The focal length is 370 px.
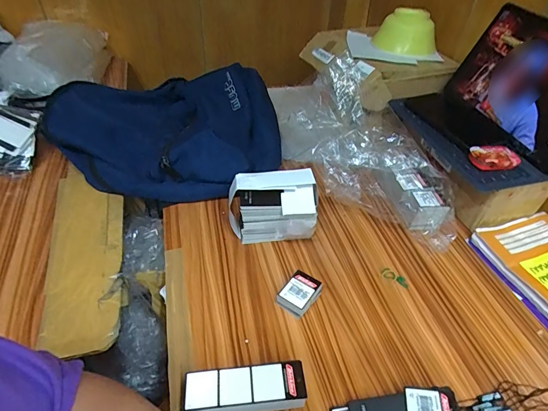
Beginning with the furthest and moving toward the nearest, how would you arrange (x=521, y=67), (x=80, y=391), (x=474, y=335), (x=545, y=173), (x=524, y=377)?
(x=521, y=67) > (x=545, y=173) > (x=474, y=335) > (x=524, y=377) > (x=80, y=391)

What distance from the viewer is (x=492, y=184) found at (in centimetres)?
52.2

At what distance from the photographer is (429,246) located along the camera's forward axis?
56.9 cm

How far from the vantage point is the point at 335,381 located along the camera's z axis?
41.6cm

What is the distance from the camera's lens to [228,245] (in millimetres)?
556

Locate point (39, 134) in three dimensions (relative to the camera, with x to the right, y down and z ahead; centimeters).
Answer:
(-44.1, -13.3, 68.5)

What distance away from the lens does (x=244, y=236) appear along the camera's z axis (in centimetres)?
54.6

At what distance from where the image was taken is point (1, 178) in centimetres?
65.2

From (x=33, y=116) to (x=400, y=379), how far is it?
2.525ft

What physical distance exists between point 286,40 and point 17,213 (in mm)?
971

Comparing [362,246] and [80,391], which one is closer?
[80,391]

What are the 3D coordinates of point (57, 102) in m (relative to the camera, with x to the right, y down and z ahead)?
(-0.392, -0.186, 0.663)

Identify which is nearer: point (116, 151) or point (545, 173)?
point (545, 173)

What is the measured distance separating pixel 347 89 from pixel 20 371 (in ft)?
1.696

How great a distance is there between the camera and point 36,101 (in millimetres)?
756

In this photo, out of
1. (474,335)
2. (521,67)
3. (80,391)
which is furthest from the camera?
(521,67)

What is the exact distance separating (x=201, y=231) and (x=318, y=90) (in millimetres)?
300

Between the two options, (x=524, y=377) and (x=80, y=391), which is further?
(x=524, y=377)

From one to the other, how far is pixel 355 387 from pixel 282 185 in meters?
0.265

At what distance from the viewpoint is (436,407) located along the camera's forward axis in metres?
0.372

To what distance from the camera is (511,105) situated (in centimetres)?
58.7

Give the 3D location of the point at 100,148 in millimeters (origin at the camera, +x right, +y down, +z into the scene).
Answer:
(-303, -99, 637)
